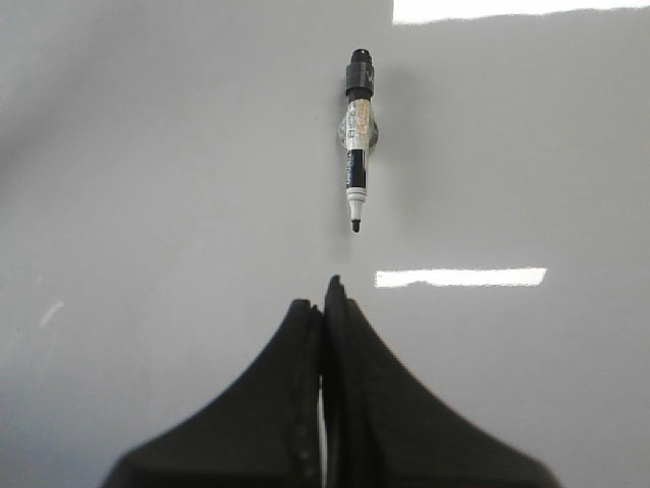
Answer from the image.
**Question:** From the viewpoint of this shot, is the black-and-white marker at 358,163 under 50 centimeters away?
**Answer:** Yes.

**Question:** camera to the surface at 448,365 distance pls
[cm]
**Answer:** 34.5 centimeters.

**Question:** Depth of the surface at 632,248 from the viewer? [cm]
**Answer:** 35.6 centimeters.

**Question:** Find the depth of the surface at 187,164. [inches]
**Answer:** 15.0 inches.

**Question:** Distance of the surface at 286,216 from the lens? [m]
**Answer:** 0.370 meters.

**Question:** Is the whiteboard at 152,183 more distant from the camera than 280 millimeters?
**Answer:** Yes.

